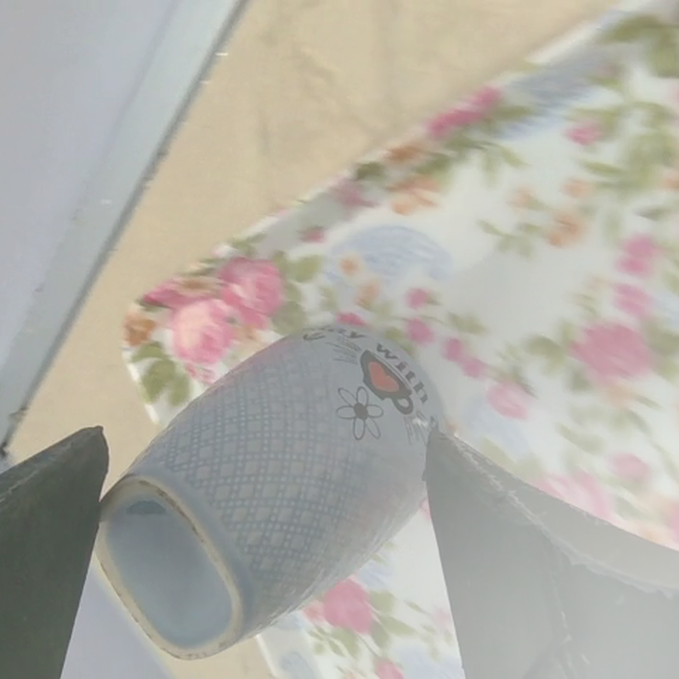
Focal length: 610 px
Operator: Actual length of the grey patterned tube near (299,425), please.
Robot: It's about 0.098 metres long.
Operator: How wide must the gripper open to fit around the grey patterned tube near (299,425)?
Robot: Approximately 0.055 metres.
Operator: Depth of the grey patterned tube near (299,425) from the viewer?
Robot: Close to 0.142 metres.
